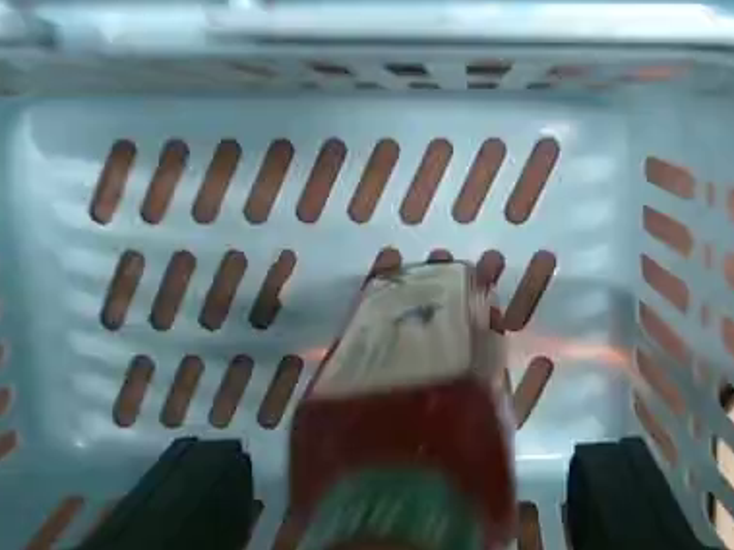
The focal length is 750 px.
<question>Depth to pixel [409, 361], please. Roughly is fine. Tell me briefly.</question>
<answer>216 millimeters from the camera.</answer>
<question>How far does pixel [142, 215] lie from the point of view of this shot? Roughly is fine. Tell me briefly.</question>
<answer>Its depth is about 327 millimeters.</answer>
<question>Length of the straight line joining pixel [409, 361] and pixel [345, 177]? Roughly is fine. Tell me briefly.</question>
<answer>That's roughly 118 millimeters.</answer>
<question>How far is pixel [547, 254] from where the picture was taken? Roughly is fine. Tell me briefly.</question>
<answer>The camera is 309 millimeters from pixel [547, 254].</answer>
